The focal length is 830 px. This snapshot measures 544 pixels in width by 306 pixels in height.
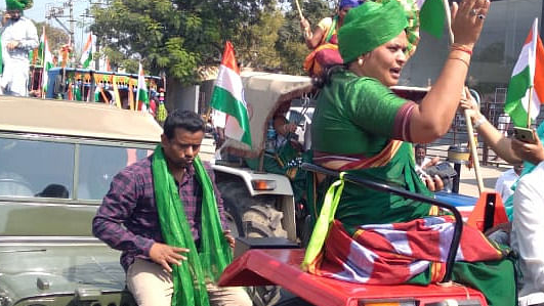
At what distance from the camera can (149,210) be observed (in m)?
4.63

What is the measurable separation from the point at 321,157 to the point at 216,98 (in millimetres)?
5698

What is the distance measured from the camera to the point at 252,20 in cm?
2985

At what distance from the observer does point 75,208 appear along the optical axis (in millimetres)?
5430

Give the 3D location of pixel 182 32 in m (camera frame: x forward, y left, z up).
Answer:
(29.18, 3.13, 4.24)

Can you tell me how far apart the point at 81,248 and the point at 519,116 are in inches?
141

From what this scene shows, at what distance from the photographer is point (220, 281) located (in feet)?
10.8

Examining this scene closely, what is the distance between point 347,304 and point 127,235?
2212mm

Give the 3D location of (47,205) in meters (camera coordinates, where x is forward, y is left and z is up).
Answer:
(5.38, 1.44, -0.34)

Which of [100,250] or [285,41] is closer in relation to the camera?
[100,250]

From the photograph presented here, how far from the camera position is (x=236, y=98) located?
27.6ft

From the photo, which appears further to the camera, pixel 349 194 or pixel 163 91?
pixel 163 91

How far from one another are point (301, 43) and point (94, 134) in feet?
95.5

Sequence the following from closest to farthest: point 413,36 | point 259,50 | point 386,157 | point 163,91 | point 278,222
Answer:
point 386,157 → point 413,36 → point 278,222 → point 163,91 → point 259,50

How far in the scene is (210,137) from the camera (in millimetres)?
27918

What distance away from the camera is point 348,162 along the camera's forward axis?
2.84m

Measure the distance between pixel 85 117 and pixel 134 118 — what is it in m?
0.39

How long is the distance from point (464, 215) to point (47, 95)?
1983 centimetres

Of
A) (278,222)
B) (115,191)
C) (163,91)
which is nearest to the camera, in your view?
(115,191)

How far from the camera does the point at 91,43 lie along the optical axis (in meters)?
28.7

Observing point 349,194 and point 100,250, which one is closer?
point 349,194

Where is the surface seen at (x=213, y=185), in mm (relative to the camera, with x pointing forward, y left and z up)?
(4903, 342, -192)

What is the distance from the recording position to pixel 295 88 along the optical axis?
8.80 metres
